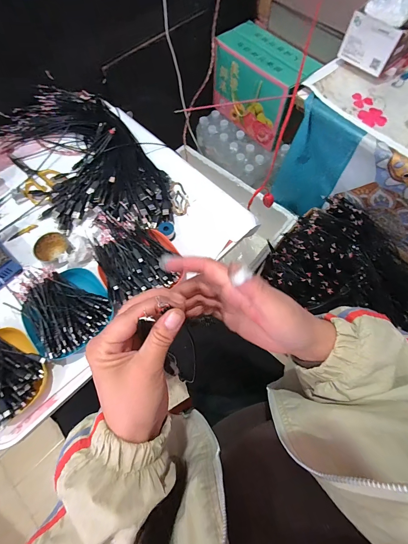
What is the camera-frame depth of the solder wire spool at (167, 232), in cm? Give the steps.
Edges: (159, 224), (175, 237)
Physical size parallel to the image plane ≈ 4.1 cm
Size in the image = √((175 − 159)² + (237 − 224)²) = 21 px
Focal length ≈ 270 px
Distance from the camera = focal length × physical size ÷ size in the image = 270 × 4.1 ÷ 21 = 52.7 cm
